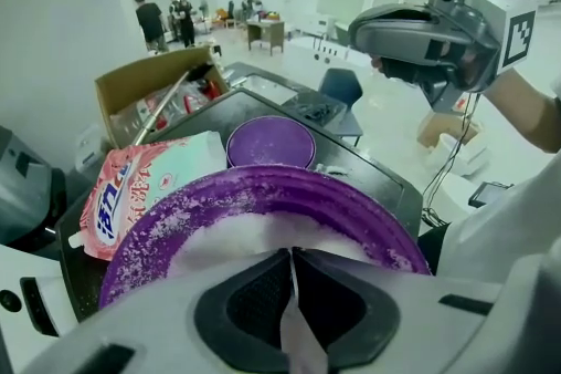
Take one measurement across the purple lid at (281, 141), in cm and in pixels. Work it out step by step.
Real size ≈ 17.2 cm
Edge pixels: (228, 140), (314, 142)
Size in the image = √((314 − 228)² + (142 − 140)²) = 86 px
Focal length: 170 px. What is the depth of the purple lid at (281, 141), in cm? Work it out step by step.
Depth = focal length × real size / size in the image = 170 × 17.2 / 86 = 34.0 cm
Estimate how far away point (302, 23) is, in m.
4.212
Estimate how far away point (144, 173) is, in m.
0.185
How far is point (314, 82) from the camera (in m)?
2.680
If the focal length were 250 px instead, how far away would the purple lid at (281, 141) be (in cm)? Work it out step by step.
Depth = focal length × real size / size in the image = 250 × 17.2 / 86 = 50.0 cm
